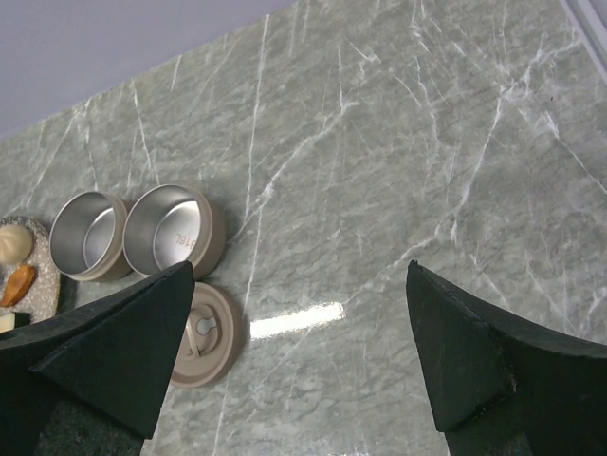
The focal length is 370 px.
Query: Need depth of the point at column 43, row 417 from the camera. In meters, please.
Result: Approximately 0.069 meters.
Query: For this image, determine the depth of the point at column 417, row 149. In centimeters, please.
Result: Approximately 40.7 centimeters.
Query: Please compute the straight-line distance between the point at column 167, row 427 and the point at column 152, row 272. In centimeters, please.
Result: Approximately 17.5 centimeters.
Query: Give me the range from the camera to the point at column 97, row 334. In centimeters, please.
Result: Approximately 8.4 centimeters.
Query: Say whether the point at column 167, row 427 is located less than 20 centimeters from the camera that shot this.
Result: Nope.
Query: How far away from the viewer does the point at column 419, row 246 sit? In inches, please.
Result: Approximately 14.9 inches.
